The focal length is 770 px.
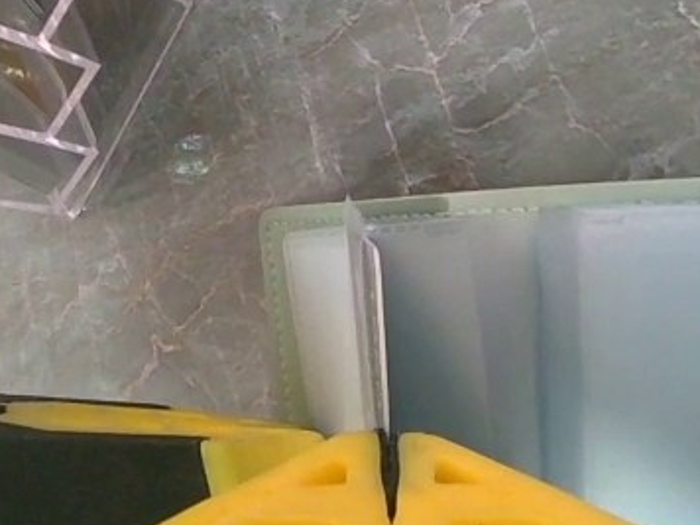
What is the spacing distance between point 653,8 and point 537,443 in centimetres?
6.9

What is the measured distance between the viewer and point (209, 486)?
12.8 centimetres

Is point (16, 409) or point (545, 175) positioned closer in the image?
point (545, 175)

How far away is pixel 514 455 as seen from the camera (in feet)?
0.419

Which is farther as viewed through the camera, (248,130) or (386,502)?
(248,130)

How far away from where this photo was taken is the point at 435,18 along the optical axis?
0.440 ft

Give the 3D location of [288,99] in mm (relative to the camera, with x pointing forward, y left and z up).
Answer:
(166, 13, 36)

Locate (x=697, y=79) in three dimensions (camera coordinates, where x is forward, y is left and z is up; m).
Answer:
(0.103, -0.049, 0.025)

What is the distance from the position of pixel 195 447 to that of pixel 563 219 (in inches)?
2.71

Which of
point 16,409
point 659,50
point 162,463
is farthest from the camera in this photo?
point 16,409

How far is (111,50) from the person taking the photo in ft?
0.716

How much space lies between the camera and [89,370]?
253mm

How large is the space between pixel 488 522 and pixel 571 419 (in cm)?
5.2

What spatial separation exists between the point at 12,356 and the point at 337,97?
0.202 m

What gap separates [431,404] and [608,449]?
3.5 cm

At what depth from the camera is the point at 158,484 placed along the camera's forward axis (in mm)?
126

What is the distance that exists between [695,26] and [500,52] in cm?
3.3

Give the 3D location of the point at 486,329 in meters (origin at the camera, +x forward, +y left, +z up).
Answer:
(0.130, -0.023, -0.011)

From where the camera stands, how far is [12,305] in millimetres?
294

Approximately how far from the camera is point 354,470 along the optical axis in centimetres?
8.2

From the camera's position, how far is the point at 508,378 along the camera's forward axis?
0.417ft

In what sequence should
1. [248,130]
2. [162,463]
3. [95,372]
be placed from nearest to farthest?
[162,463] < [248,130] < [95,372]

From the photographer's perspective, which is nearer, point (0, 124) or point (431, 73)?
point (431, 73)
